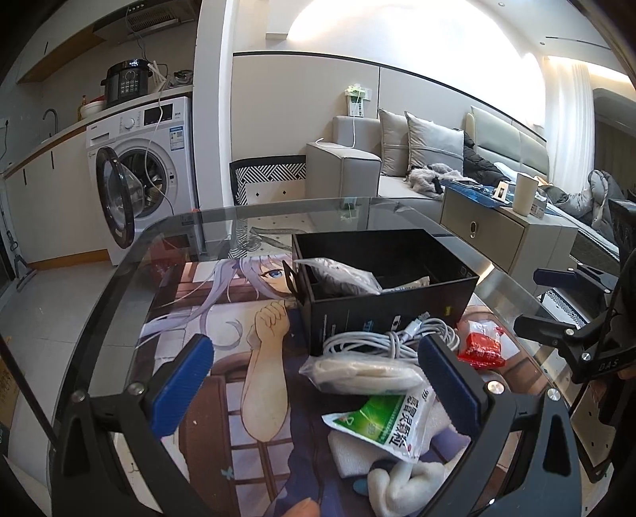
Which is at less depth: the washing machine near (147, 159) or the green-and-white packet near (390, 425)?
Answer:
the green-and-white packet
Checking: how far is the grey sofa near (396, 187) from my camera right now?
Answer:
~122.6 cm
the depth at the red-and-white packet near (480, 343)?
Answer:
~19.8 cm
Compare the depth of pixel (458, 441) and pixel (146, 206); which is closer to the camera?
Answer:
pixel (458, 441)
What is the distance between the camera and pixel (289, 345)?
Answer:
~23.2 cm
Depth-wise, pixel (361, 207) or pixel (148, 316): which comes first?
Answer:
pixel (148, 316)
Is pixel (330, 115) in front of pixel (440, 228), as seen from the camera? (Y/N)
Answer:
N
